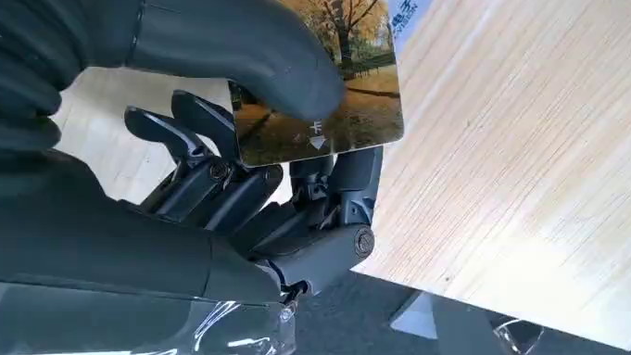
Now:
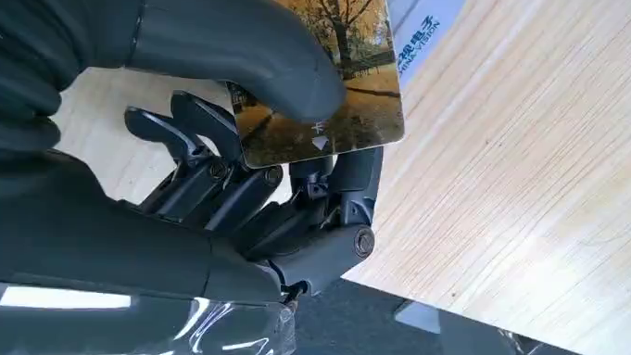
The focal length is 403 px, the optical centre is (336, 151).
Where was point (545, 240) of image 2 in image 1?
[531, 218]
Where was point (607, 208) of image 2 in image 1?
[587, 183]
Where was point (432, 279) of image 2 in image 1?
[425, 263]
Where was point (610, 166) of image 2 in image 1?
[586, 142]
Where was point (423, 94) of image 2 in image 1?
[407, 79]
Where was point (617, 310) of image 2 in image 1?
[606, 285]
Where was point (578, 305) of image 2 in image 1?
[568, 282]
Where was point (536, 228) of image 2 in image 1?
[521, 207]
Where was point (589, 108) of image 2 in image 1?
[561, 87]
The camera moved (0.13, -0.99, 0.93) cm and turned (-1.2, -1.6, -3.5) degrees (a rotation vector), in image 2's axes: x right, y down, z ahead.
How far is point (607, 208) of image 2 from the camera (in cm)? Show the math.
Same point in image 1: (587, 183)
Lens distortion: small
With the camera's turn undone = (587, 183) rotated by (1.2, 1.6, 3.5) degrees = (600, 191)
Shift in y = 191 - 208 = -17 px
Pixels from centre = 191 - 151 = 40 px
Depth = (focal length * move down - pixels from centre * move ahead) / shift = (403 * (-0.99) - 40 * 0.93) / (-17) = (-398.97 - 37.2) / (-17) = -436.17 / (-17) = 25.7 cm
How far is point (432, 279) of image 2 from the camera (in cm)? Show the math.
Same point in image 1: (425, 263)
Lens distortion: small
With the camera's turn undone = (425, 263) rotated by (1.2, 1.6, 3.5) degrees = (430, 260)
Shift in y = 260 - 279 = -19 px
Pixels from centre = 260 - 151 = 109 px
Depth = (focal length * move down - pixels from centre * move ahead) / shift = (403 * (-0.99) - 109 * 0.93) / (-19) = (-398.97 - 101.37) / (-19) = -500.34 / (-19) = 26.3 cm
